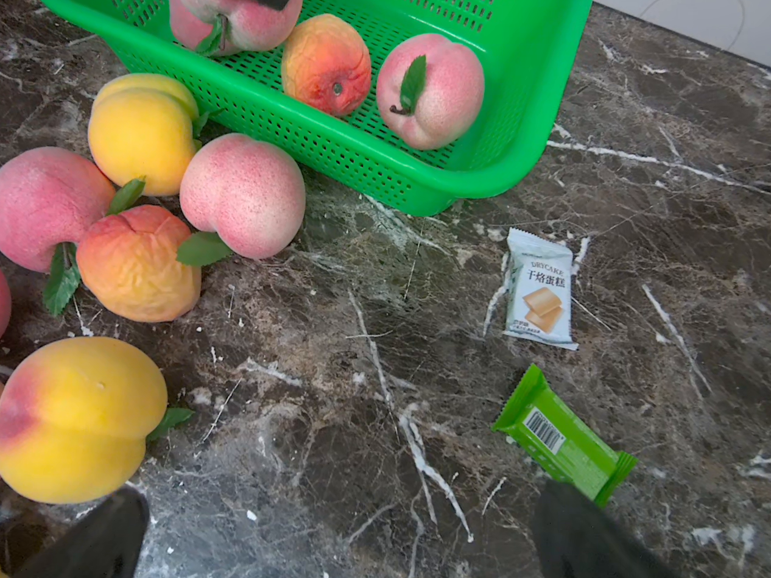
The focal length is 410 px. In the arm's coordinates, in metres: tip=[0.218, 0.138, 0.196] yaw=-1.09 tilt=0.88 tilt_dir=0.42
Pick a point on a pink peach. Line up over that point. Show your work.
Pink peach: at (242, 17)
Where the gripper would land: (323, 480)
Error right in the image: about -0.067 m
Error up in the image: about 0.275 m
Image right, in the arm's axes = (cos(yaw), sin(yaw)) = (cos(-1.09), sin(-1.09)) = (0.462, -0.887)
Image up, in the arm's axes = (-sin(yaw), cos(yaw)) = (0.887, 0.462)
Move = error right * image right + error up * image up = -0.067 * (0.462, -0.887) + 0.275 * (0.887, 0.462) = (0.213, 0.186) m
Target = tip + move = (0.218, 0.138) + (0.213, 0.186) = (0.431, 0.324) m
Length of the move = sqrt(0.213^2 + 0.186^2) = 0.283 m
Lined up before the move (within 0.02 m)? 0.283 >= 0.02, so no
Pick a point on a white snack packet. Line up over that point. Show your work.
White snack packet: at (539, 290)
Where the gripper would land: (323, 480)
Error right in the image: about 0.160 m
Error up in the image: about 0.123 m
Image right, in the arm's axes = (cos(yaw), sin(yaw)) = (cos(-1.09), sin(-1.09)) = (0.462, -0.887)
Image up, in the arm's axes = (-sin(yaw), cos(yaw)) = (0.887, 0.462)
Move = error right * image right + error up * image up = 0.160 * (0.462, -0.887) + 0.123 * (0.887, 0.462) = (0.183, -0.085) m
Target = tip + move = (0.218, 0.138) + (0.183, -0.085) = (0.401, 0.053) m
Length of the move = sqrt(0.183^2 + (-0.085)^2) = 0.202 m
Lined up before the move (within 0.02 m)? 0.202 >= 0.02, so no
